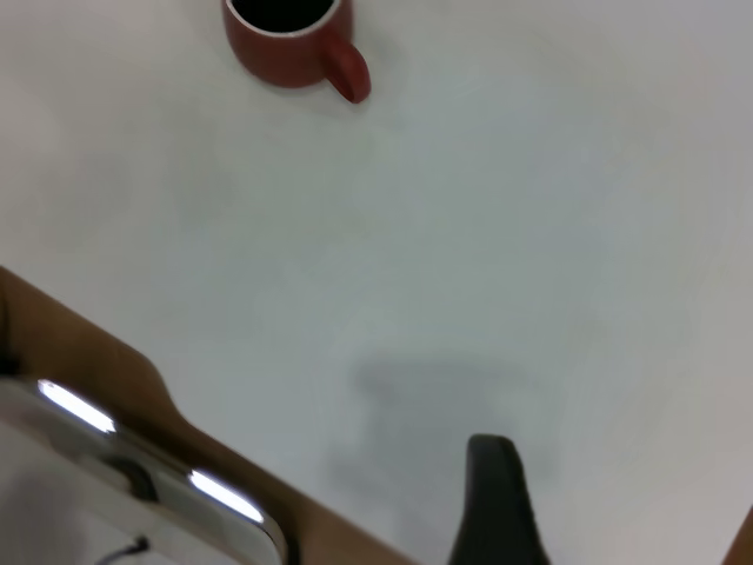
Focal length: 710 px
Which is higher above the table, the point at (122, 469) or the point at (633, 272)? the point at (122, 469)
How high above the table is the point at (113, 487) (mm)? 33 millimeters
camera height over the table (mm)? 544 millimeters
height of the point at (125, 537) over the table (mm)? 17 millimeters
